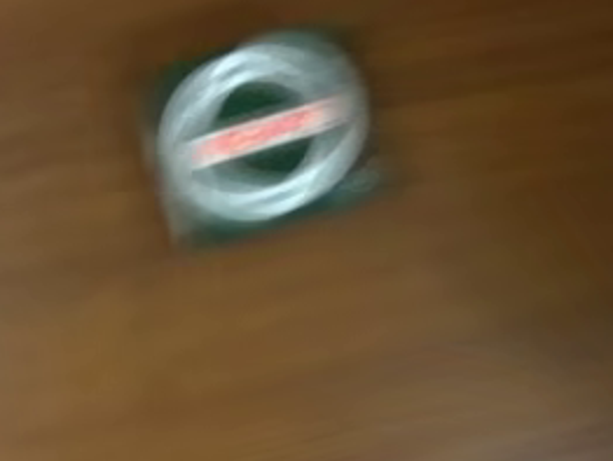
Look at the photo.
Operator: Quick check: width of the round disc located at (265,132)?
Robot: about 5.7 centimeters
